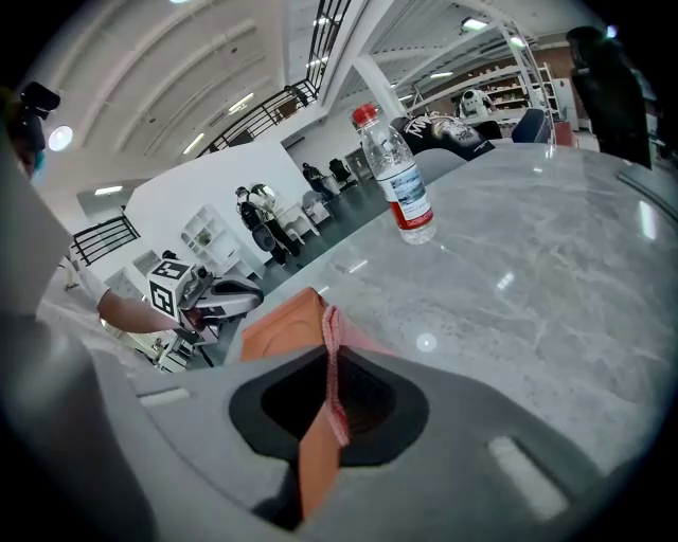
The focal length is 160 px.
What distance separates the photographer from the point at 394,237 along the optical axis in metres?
0.318

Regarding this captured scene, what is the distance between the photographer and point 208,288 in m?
0.233

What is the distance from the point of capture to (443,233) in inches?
9.61

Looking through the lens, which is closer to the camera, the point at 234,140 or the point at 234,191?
the point at 234,191

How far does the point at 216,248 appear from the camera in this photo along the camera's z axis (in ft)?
9.602

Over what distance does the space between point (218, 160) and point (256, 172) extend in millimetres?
800

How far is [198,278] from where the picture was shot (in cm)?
22.4

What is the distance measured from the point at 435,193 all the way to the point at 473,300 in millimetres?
324

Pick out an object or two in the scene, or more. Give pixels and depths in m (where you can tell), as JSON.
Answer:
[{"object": "box", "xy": [277, 330], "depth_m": 0.184}, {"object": "pink cloth", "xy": [331, 342]}]

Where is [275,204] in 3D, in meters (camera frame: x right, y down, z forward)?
(-1.198, -1.258, 3.017)

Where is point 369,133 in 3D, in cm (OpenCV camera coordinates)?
(4.6, -17.9, 17.7)

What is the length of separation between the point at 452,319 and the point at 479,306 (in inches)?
1.30

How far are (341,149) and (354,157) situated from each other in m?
0.483

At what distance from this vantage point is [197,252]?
2810 millimetres

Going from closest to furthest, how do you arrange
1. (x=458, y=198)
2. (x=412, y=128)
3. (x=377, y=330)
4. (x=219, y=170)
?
(x=377, y=330)
(x=458, y=198)
(x=412, y=128)
(x=219, y=170)

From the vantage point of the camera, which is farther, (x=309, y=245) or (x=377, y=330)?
(x=309, y=245)

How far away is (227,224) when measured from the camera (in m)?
2.842

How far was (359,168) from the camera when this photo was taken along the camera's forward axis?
190.25 inches
